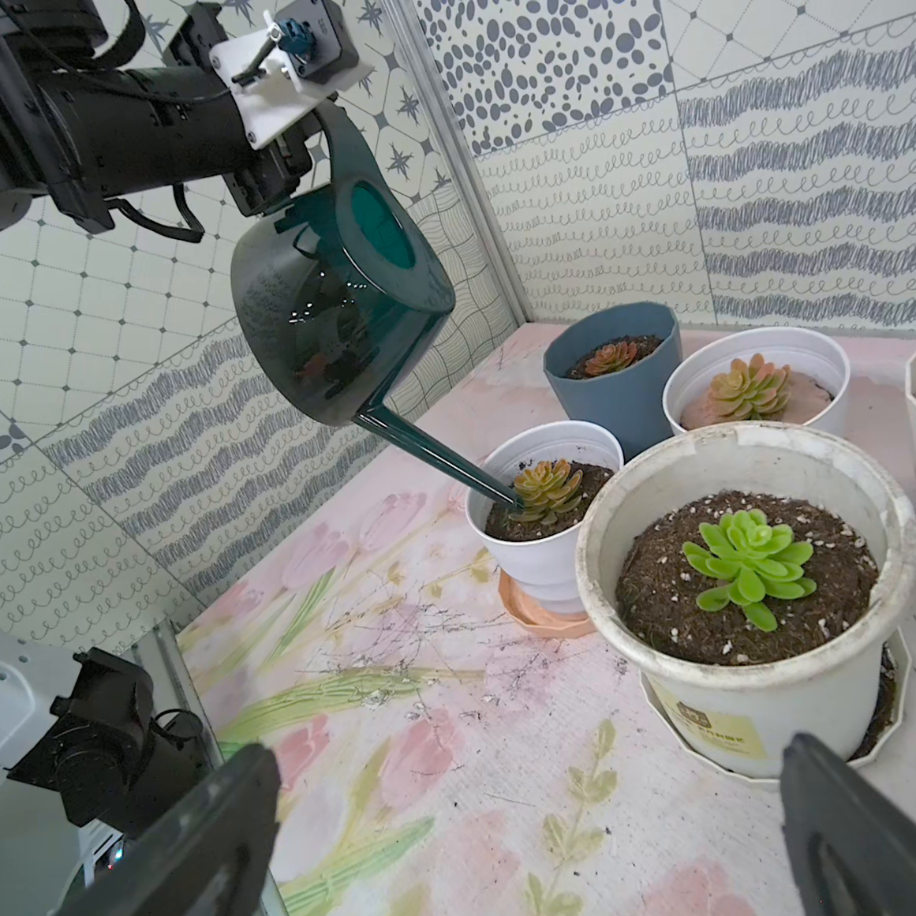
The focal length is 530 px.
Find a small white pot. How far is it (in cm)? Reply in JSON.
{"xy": [541, 560], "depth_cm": 38.0}
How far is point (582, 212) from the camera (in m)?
0.782
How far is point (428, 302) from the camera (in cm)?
37.0
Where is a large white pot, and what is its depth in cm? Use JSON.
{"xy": [736, 712], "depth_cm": 25.7}
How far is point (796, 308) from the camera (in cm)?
65.0
